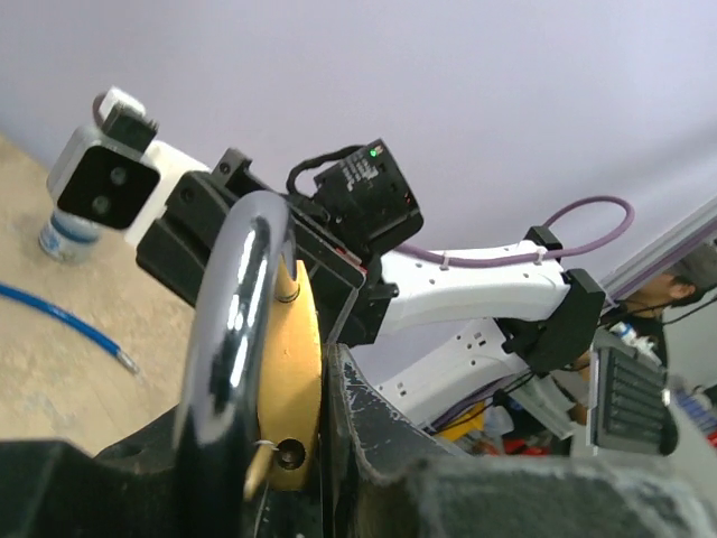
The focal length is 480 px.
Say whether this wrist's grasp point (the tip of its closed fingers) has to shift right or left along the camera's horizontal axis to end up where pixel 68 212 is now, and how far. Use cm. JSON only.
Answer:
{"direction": "left", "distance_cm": 12.5}

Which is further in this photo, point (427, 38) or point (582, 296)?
point (427, 38)

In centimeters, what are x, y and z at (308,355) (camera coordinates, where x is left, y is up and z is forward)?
(1.1, -1.9, 10.5)

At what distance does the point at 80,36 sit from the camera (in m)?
0.660

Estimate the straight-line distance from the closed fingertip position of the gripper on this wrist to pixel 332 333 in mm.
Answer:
59

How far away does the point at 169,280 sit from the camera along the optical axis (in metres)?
0.222

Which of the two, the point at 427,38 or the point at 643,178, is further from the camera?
the point at 643,178

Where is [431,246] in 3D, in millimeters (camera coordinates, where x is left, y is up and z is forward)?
(-116, 37, 785)

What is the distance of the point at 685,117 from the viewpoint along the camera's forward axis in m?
0.684

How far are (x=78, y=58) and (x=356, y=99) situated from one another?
412mm

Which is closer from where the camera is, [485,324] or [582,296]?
[582,296]

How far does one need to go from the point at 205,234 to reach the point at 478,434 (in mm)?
982

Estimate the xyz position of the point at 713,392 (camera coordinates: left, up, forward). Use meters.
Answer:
(-1.918, -0.673, 2.741)

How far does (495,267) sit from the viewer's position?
0.446 metres

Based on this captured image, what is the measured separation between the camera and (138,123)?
23.6 cm

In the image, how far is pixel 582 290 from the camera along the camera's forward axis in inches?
18.31

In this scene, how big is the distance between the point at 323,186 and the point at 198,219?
0.112 m

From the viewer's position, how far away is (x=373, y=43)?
0.652 metres

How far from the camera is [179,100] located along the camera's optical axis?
69.4cm

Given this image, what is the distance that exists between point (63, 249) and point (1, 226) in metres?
0.079

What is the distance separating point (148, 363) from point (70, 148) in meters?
0.434

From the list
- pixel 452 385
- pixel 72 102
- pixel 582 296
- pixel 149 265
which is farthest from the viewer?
pixel 72 102

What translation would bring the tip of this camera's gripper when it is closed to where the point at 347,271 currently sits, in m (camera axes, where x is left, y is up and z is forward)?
(-0.014, 0.025, 0.090)

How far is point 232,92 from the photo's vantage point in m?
0.688

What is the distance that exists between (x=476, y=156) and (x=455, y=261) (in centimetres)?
34.4

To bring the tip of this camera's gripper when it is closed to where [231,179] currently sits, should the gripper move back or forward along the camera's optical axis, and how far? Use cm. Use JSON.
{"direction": "forward", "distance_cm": 9.2}

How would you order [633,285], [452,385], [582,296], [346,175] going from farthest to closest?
[633,285]
[452,385]
[582,296]
[346,175]
